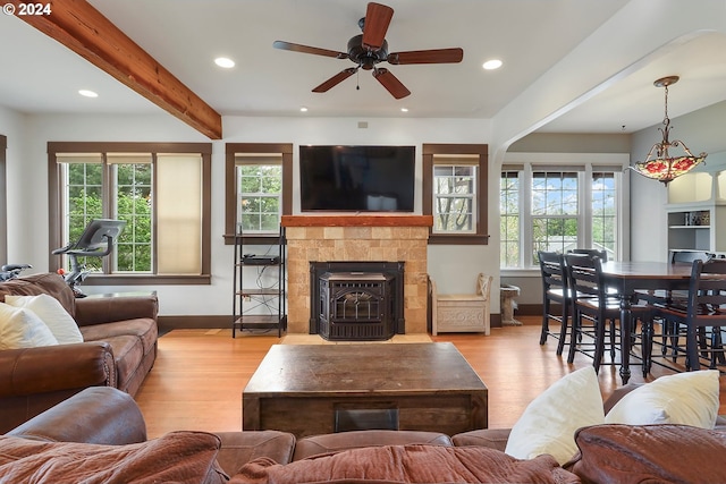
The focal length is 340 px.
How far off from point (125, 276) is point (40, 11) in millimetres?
3278

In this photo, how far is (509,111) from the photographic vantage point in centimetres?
399

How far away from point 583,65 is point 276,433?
10.7ft

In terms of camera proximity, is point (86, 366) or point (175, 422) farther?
point (175, 422)

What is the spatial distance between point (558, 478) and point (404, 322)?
12.1ft

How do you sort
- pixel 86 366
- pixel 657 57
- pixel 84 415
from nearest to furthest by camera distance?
pixel 84 415, pixel 86 366, pixel 657 57

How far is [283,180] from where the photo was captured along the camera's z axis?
442cm

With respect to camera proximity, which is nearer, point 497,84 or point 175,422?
point 175,422

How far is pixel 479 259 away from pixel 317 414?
3.46 metres

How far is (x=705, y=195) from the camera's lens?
4.38 m

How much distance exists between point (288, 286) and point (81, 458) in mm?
3607

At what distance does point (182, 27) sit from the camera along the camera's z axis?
2473mm

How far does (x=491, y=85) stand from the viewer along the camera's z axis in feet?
11.4

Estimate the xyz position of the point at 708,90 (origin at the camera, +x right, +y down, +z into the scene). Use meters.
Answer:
(3.70, -1.63, 3.69)

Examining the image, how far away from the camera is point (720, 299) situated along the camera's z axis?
2.67m

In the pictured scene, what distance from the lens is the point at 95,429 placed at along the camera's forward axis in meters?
1.04

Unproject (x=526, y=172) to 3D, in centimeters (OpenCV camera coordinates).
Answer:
(244, -103, 512)

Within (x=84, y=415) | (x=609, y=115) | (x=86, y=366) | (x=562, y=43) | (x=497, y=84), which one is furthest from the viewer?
(x=609, y=115)

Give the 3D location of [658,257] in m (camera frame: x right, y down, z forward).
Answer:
(4.05, 0.22, 4.72)

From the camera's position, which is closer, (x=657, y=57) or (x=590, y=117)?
(x=657, y=57)

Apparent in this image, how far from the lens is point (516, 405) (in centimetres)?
247

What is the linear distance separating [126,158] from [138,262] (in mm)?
1344

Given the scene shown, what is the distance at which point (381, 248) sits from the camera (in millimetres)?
4223
